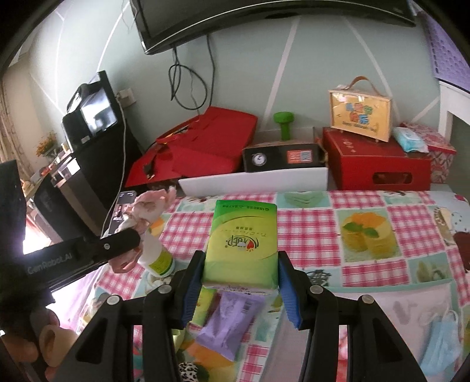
(1) Can you see whether the green tissue pack or the cloth is farther from the camera?
Solution: cloth
(2) check: width of the green tissue pack < 3 in? Write 1 for yes and 0 for no.
Solution: 1
(3) If I'm looking through this camera, how far away is the purple packet in inches?
Solution: 8.1
